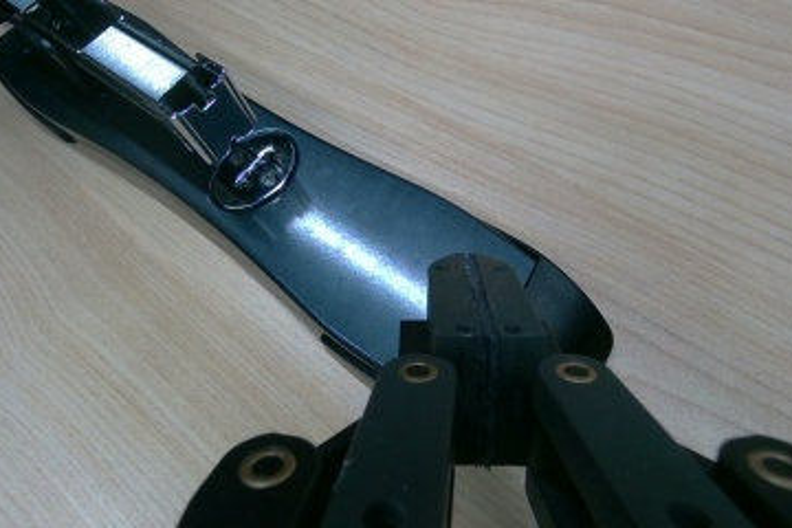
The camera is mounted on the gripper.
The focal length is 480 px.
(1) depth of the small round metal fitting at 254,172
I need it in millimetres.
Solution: 134 millimetres.
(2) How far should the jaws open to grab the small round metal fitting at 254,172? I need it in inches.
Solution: 0.7 inches.
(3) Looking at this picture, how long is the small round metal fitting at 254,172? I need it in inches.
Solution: 1.1 inches.
